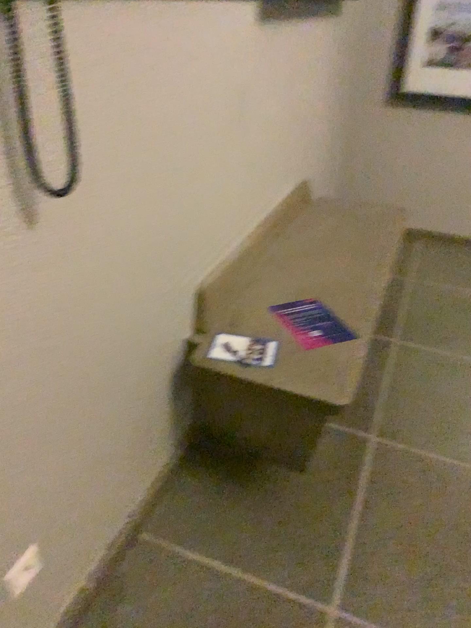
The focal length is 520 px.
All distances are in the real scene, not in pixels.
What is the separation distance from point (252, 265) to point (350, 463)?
812 mm

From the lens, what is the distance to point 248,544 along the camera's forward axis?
5.04 feet

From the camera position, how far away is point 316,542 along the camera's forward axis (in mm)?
1552

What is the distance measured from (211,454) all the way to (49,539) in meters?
0.75

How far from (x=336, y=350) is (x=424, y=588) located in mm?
699

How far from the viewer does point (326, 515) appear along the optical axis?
64.4 inches

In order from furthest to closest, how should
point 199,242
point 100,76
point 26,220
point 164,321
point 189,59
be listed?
1. point 199,242
2. point 164,321
3. point 189,59
4. point 100,76
5. point 26,220

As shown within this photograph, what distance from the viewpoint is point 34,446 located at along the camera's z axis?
1.05 meters

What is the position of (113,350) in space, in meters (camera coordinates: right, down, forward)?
(-0.29, 0.11, 1.26)

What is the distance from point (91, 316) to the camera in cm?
114

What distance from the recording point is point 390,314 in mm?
2689

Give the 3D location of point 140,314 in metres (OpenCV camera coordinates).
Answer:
(-0.24, 0.02, 1.35)

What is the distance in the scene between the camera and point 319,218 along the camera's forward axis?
2.61 meters

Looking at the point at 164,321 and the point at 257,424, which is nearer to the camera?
the point at 164,321

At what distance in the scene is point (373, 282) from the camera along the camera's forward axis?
2006 millimetres

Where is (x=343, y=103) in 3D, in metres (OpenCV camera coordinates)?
(0.68, -1.28, 3.28)

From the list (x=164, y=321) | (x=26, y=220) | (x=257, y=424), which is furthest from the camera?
(x=257, y=424)

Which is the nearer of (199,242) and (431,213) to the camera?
(199,242)

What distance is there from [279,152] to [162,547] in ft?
5.15

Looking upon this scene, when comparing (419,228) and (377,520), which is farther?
(419,228)

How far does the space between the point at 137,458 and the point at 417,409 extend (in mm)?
1149

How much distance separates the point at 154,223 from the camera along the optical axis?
51.7 inches

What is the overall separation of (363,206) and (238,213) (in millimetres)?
1116
